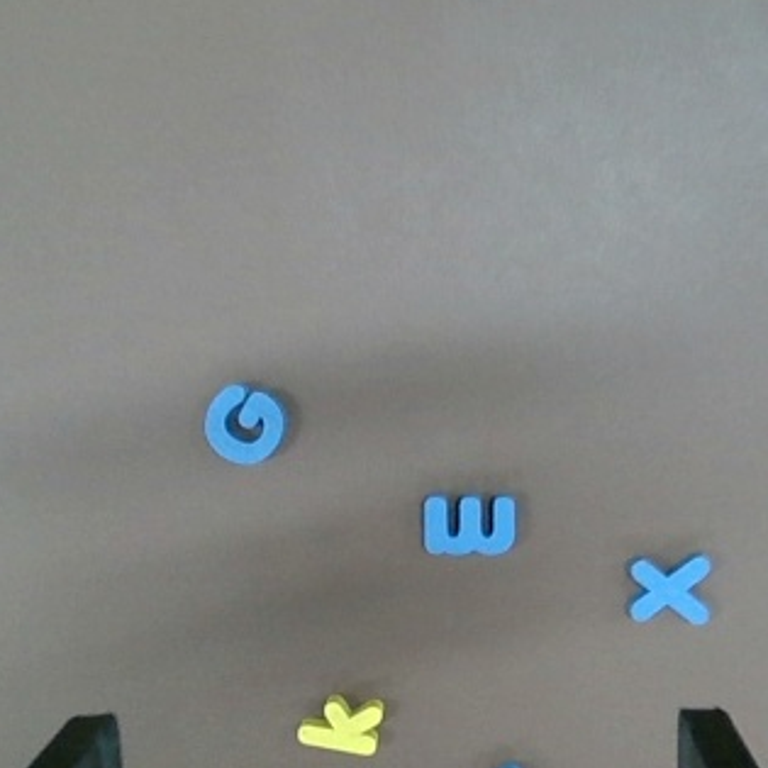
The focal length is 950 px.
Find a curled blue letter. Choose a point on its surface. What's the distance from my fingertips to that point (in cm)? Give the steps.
Where the fingertips would meet: pixel (401, 725), depth ≈ 16.4 cm
Curled blue letter: pixel (245, 425), depth ≈ 37.8 cm
Ahead = object depth − fingertip depth = 37.8 − 16.4 = 21.4 cm
Right of the fingertips ≈ -7.7 cm
Down from the fingertips ≈ -4.2 cm
Distance = √(ahead² + right² + down²) = √(21.4² + (-7.7)² + (-4.2)²) = 23.1 cm
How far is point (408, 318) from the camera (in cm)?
37.5
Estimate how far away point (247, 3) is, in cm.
36.0
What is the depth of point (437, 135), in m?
0.365
